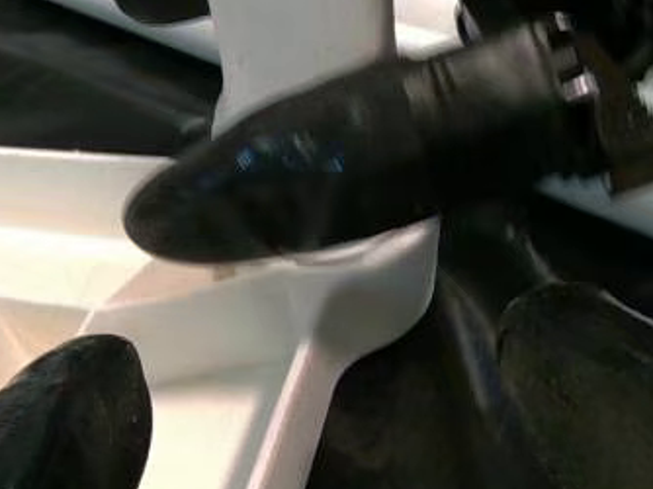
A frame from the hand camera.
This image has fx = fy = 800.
Prompt: Estimate the distance from the camera to point (6, 235).
Response: Somewhere near 0.222m.

Prompt: So which is further, point (65, 4) or point (644, 419)?
Response: The more distant is point (65, 4).

Prompt: What is the depth value of point (255, 286)?
Response: The camera is 0.159m from point (255, 286).

Prompt: Of point (640, 388) and point (239, 178), which is a longer way from the camera?
Response: That would be point (239, 178).

Prompt: Say the depth of point (411, 196).
Response: Roughly 0.125m.

